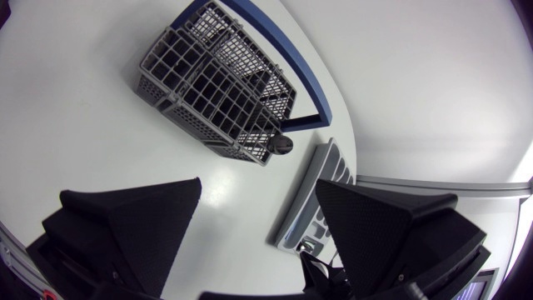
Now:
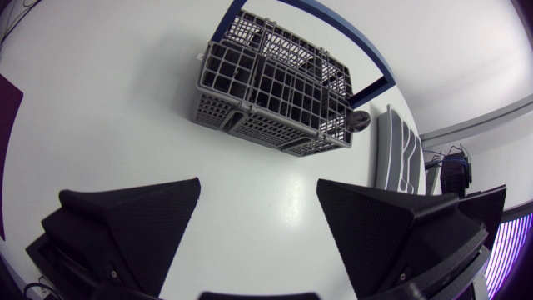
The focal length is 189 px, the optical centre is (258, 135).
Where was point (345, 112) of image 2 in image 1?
[272, 131]
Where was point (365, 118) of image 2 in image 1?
[291, 145]
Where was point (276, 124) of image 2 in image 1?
[198, 121]
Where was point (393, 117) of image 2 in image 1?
[331, 151]
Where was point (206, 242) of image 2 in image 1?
hidden
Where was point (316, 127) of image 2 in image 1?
[235, 136]
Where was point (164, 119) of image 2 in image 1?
[111, 82]
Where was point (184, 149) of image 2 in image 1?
[118, 115]
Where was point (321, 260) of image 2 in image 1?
[217, 258]
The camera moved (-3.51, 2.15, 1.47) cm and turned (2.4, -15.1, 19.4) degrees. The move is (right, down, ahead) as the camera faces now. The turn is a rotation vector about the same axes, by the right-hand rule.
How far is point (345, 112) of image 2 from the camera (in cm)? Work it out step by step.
Match in image 1: (272, 131)
Lens distortion: too large to triangulate
Depth by eye ≈ 25.2 cm
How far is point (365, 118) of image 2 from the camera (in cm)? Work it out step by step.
Match in image 1: (291, 145)
Lens distortion: too large to triangulate
Depth by eye ≈ 22.9 cm
